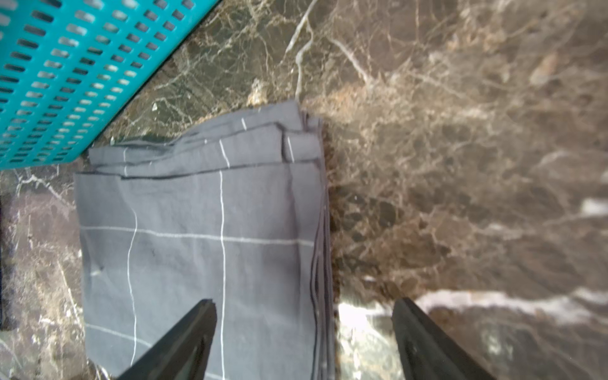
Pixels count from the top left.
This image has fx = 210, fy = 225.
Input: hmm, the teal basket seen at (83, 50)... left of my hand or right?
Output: left
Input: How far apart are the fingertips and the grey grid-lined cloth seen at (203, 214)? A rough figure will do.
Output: about 9 centimetres
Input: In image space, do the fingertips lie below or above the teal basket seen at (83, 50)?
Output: below
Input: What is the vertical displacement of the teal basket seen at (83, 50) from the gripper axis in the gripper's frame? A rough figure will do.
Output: 10 centimetres up
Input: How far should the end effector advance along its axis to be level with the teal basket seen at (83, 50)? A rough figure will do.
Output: about 10 centimetres
